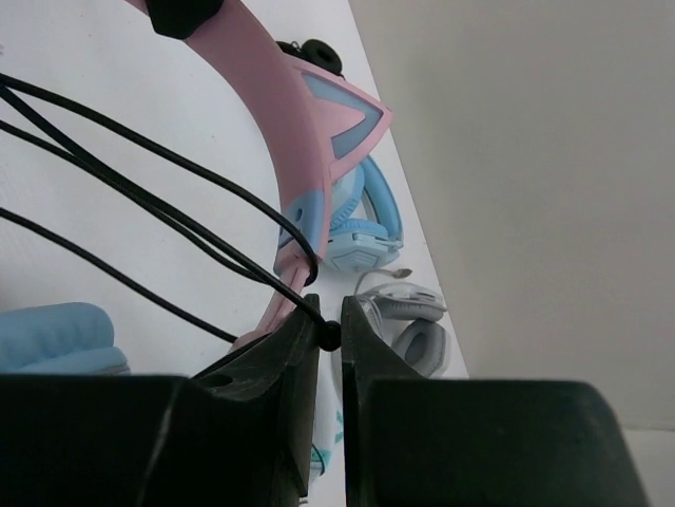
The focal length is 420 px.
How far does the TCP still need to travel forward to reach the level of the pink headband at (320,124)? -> 0.046 m
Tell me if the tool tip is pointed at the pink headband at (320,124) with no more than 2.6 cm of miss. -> no
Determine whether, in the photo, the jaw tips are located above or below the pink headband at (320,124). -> below
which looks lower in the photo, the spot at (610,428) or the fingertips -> the spot at (610,428)
